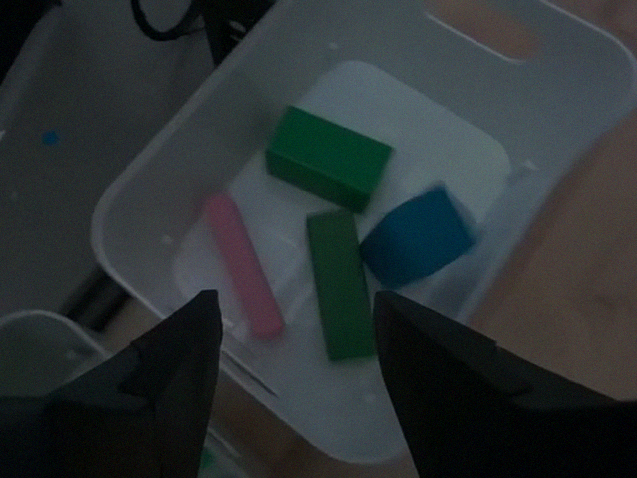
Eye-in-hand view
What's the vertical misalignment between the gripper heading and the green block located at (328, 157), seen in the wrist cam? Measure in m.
0.023 meters up.
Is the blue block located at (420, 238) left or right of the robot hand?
Right.
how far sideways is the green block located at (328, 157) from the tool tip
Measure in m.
0.025 meters right.
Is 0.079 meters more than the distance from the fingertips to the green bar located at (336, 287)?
No.
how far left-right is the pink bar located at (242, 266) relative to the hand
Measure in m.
0.018 meters left.
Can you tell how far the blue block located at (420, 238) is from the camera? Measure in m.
Approx. 0.174 meters.
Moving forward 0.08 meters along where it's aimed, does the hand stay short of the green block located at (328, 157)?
Yes.
